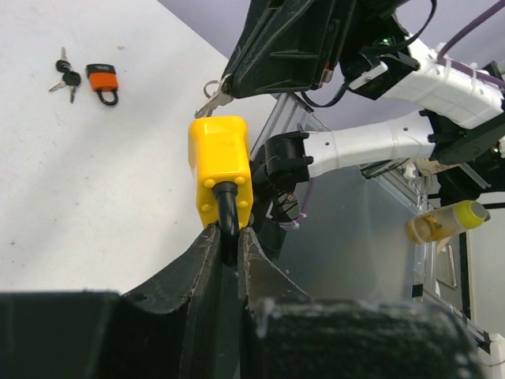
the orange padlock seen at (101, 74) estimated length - 67 millimeters.
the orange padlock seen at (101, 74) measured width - 42 millimeters.
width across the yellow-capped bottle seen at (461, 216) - 69 millimeters.
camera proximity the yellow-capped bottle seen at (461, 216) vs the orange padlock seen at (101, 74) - The orange padlock.
